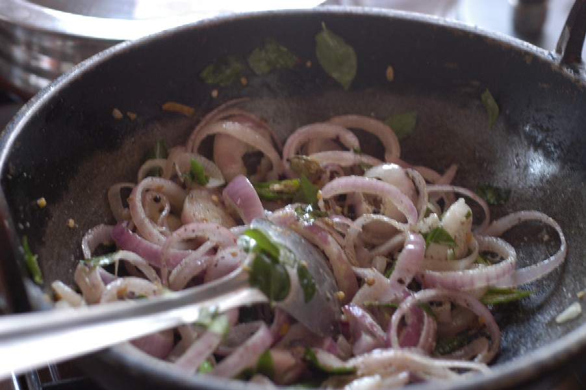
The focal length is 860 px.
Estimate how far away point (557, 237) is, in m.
0.361
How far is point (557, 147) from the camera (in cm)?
37.0
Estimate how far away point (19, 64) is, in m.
0.465
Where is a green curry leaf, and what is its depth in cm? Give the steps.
Position in the image: (336, 57)
Edge pixels: (321, 23), (351, 83)
Apparent size = sqrt((351 - 321)**2 + (83 - 23)**2) = 67 px
True size ~ 3.2 cm
Distance = focal length * true size / apparent size = 860 * 3.2 / 67 = 41.1 cm
